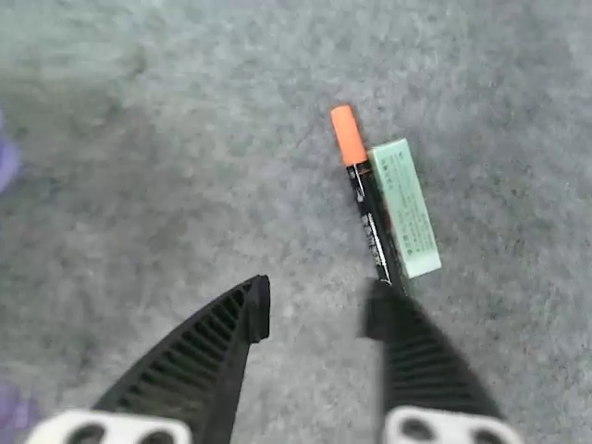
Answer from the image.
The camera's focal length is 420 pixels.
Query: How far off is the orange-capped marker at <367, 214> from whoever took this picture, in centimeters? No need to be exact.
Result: 20 centimeters
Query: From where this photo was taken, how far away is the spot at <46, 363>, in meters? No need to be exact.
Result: 0.19 meters
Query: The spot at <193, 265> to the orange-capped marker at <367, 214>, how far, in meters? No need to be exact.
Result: 0.09 meters
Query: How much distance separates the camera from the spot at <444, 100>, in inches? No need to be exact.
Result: 8 inches
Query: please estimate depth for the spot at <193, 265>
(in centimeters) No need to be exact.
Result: 20 centimeters
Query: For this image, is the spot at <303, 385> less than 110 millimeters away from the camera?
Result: No
